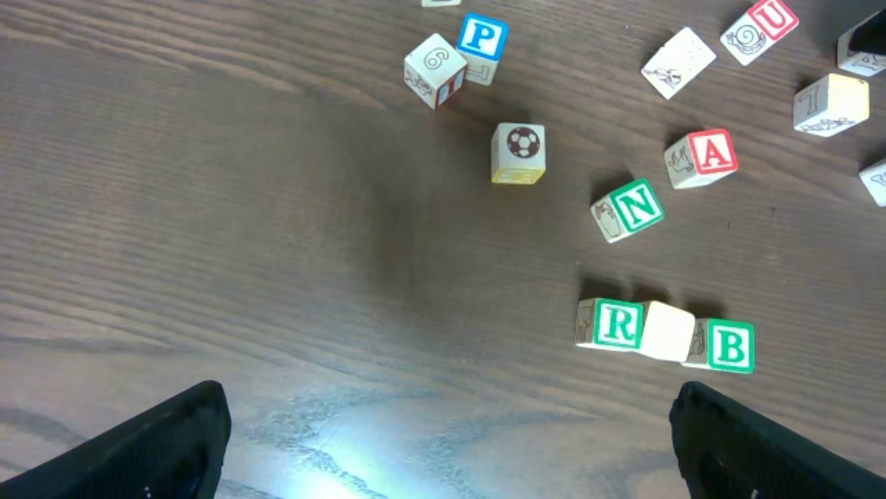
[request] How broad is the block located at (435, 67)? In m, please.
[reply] ~0.037 metres.
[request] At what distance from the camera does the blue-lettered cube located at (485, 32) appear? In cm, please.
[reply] ~29.6 centimetres.
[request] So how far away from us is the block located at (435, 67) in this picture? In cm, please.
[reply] ~28.8 centimetres.
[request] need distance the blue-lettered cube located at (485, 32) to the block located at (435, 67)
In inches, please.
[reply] ~1.7 inches.
